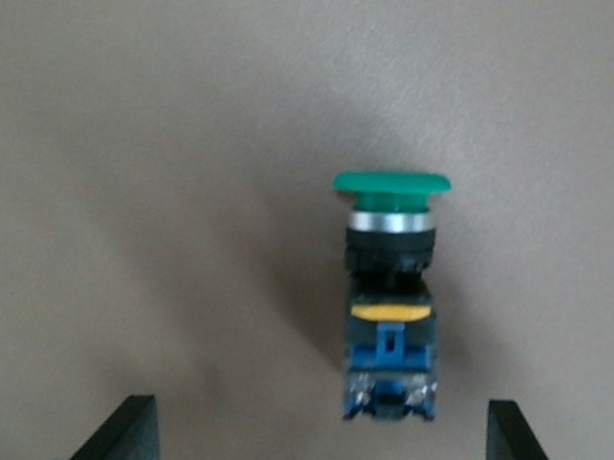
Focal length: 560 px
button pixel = (389, 301)
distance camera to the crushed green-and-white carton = Not in frame
